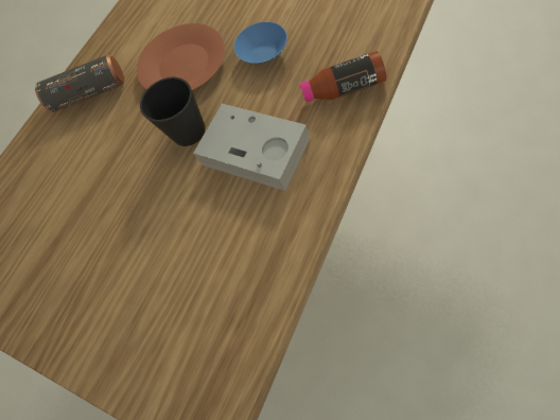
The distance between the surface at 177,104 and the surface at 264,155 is 17.4cm.
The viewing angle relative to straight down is 28 degrees.
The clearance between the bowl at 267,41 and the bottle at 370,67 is 7.2cm.
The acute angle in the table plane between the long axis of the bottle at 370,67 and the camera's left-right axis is 14 degrees.
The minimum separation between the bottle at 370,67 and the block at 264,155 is 4.6cm.
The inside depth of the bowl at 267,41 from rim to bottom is 2.3cm.
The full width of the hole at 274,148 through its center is 3.7cm.
